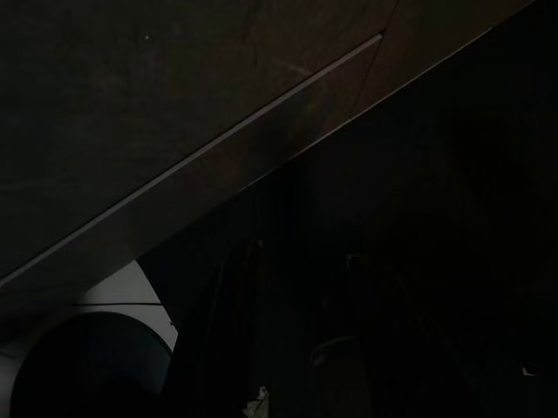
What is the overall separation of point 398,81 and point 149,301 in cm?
59.2

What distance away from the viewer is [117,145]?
10.29 inches

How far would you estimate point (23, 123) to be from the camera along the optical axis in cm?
19.2

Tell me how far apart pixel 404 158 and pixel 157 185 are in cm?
45.4

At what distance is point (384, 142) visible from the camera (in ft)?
2.150

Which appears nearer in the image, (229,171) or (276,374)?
(229,171)

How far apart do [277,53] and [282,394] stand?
55.4cm

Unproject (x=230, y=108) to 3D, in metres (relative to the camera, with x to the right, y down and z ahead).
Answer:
(-0.045, -0.086, 0.315)

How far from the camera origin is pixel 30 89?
0.576 feet

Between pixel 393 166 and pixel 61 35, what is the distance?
0.575m

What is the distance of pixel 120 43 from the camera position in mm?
183

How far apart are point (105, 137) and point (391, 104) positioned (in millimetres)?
556

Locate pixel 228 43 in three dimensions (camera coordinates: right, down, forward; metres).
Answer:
(-0.035, -0.107, 0.237)

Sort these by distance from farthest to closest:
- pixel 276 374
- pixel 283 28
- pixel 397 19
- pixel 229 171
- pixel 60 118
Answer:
pixel 276 374, pixel 229 171, pixel 397 19, pixel 283 28, pixel 60 118

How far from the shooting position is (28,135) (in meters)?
0.202

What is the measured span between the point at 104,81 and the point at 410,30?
349mm

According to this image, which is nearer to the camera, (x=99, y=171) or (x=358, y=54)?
(x=99, y=171)

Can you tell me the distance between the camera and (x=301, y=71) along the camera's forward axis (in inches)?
13.23

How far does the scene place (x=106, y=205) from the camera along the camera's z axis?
0.332 m

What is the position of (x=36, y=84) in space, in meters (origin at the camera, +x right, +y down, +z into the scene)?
(-0.121, -0.059, 0.175)

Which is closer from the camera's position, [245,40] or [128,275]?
[245,40]

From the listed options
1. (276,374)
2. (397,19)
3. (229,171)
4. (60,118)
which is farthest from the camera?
(276,374)

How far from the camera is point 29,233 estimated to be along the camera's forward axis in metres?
0.292
